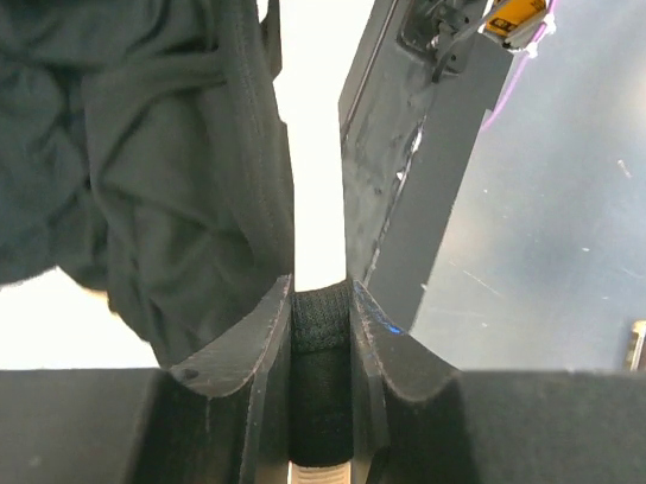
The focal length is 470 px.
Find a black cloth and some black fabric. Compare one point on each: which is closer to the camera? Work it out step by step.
Black cloth: pixel (122, 157), depth ≈ 33.4 cm
Black fabric: pixel (320, 363), depth ≈ 11.1 cm
Comparison: 11.1 < 33.4
Answer: black fabric
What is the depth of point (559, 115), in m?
0.468
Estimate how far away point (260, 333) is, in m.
0.095
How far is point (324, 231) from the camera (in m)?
0.117
